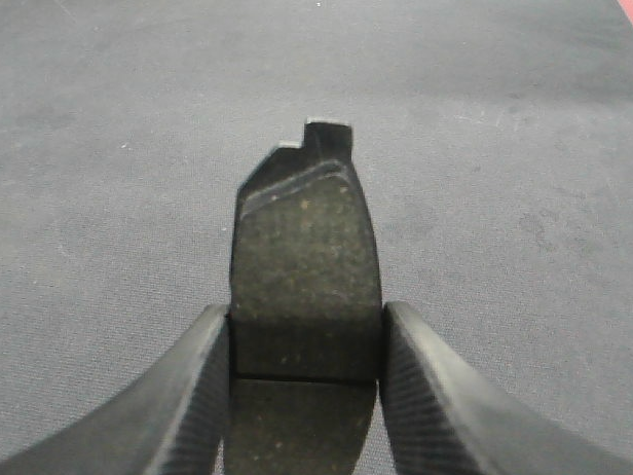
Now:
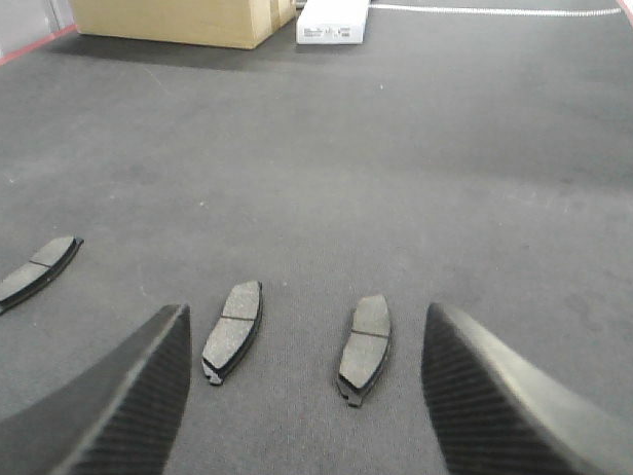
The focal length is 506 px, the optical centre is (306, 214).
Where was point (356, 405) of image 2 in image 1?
hidden
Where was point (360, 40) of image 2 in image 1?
out of view
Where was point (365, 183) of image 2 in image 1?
[306, 112]
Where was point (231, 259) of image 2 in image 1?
[162, 206]
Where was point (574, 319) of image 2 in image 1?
[529, 240]
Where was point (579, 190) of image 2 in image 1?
[528, 105]
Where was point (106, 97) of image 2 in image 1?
[4, 30]
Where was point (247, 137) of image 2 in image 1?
[171, 67]
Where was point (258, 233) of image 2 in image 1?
[191, 175]
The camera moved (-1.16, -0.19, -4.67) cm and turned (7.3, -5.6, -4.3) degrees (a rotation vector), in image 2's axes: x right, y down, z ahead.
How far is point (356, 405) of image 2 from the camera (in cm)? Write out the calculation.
Same point in image 1: hidden, so can't triangulate
Depth ≈ 39.5 cm
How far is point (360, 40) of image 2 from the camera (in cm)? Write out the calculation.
Same point in image 1: out of view, so can't triangulate
Depth ≈ 105.6 cm
